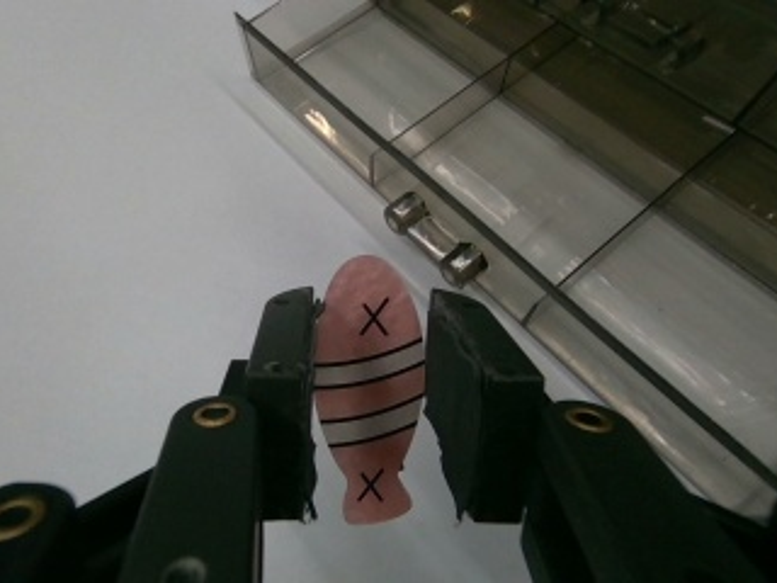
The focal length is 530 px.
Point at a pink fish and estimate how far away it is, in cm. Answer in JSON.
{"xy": [370, 348], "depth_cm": 9.5}
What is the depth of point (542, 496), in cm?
6.8
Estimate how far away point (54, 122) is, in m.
0.22
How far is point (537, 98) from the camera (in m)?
0.20
